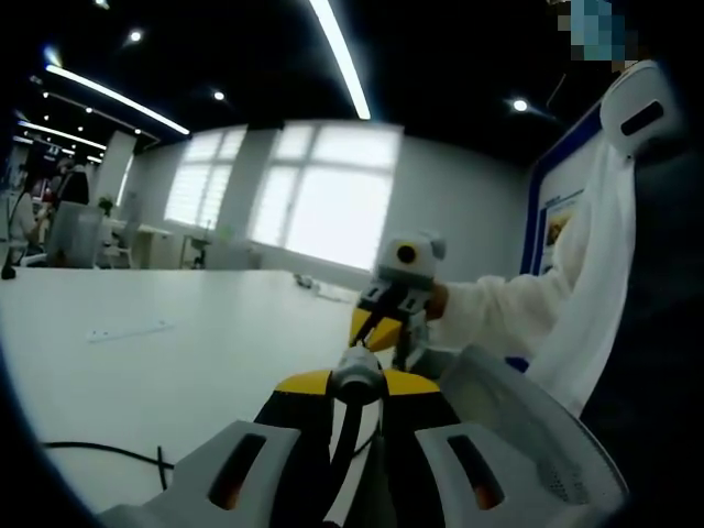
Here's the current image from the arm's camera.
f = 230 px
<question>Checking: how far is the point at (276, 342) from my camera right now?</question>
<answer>about 2.1 feet</answer>
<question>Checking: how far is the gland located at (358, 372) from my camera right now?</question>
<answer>about 0.3 feet</answer>
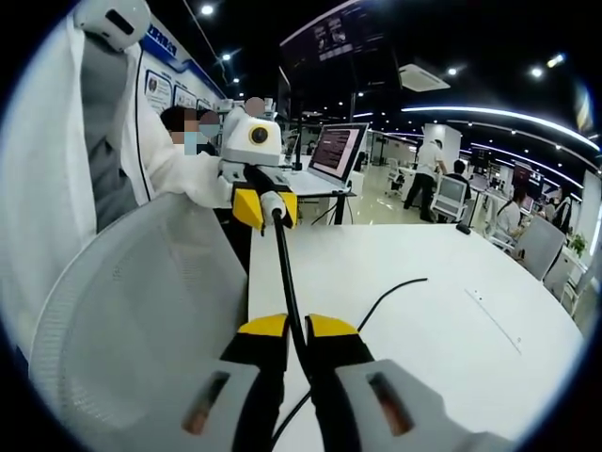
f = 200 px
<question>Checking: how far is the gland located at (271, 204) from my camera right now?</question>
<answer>about 0.6 feet</answer>
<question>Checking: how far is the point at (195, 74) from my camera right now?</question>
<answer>about 7.1 feet</answer>
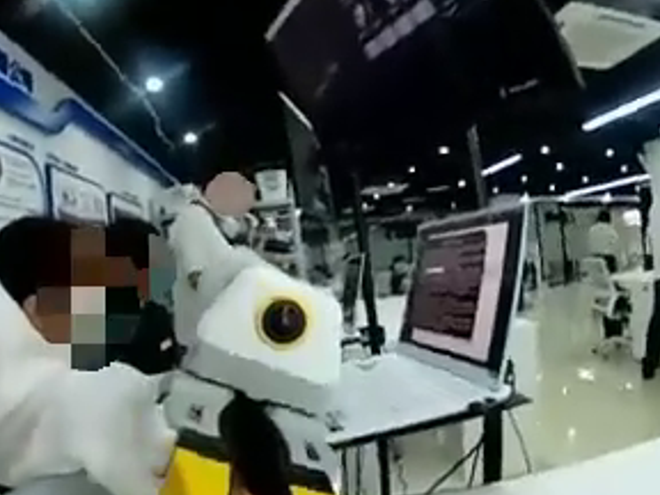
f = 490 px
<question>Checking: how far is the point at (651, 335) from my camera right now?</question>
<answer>about 10.4 feet</answer>
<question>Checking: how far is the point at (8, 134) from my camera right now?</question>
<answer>about 6.7 feet</answer>
